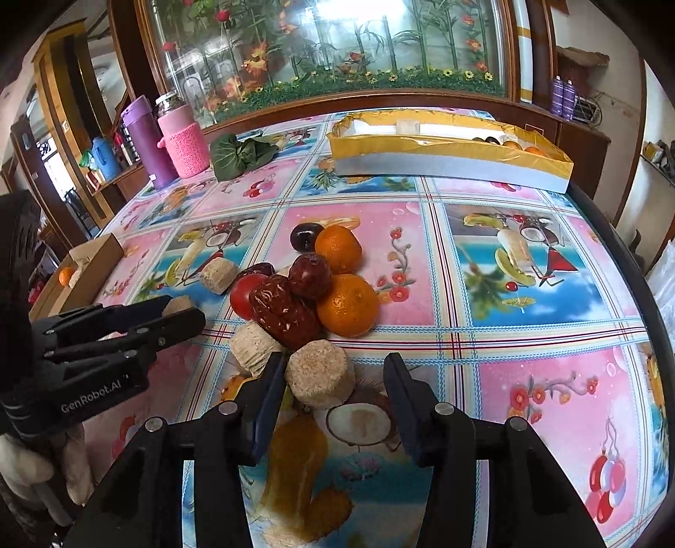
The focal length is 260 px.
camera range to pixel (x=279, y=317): 12 cm
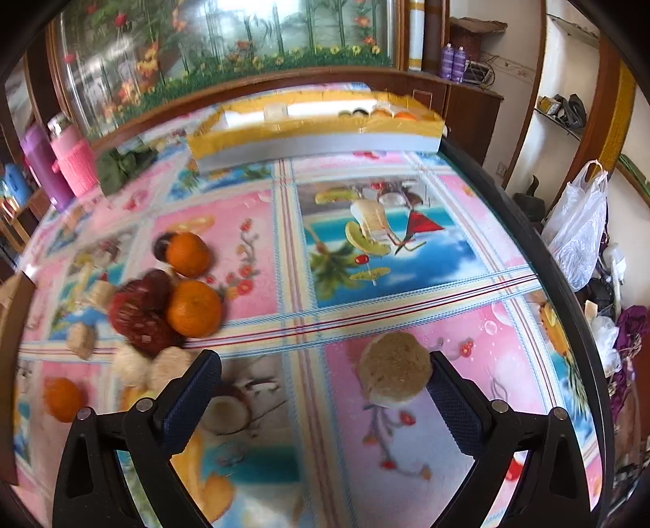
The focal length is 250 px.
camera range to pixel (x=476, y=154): 117 cm
